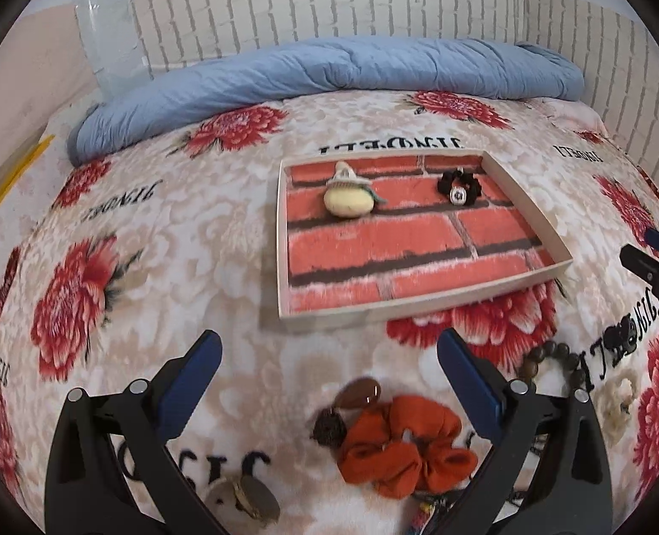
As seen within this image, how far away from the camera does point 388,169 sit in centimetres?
36.5

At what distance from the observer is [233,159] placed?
0.421 m

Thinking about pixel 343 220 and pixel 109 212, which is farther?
pixel 109 212

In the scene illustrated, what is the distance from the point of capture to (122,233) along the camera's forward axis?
13.00 inches

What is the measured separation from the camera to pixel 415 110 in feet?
1.708

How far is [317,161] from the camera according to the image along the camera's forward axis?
0.350 meters

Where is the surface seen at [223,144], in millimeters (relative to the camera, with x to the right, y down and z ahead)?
(-216, -250, 465)

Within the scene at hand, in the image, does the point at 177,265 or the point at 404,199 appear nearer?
the point at 177,265

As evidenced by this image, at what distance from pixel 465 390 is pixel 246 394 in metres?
0.176

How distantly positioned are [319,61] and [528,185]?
1.946 feet

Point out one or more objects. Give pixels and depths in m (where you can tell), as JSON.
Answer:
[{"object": "yellow strip", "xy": [22, 166]}, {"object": "bed", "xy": [166, 251], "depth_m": 0.298}, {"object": "clear plastic container", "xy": [103, 43]}]

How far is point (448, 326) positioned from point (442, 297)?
3.8cm

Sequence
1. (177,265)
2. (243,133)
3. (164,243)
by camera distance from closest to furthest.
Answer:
1. (177,265)
2. (164,243)
3. (243,133)

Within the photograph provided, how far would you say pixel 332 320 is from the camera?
0.214 m

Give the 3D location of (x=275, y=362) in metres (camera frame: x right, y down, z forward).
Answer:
(-0.046, 0.081, 0.212)

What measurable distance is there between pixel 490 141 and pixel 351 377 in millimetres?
505

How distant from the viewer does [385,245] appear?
27.9 centimetres

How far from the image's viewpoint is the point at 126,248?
309 mm
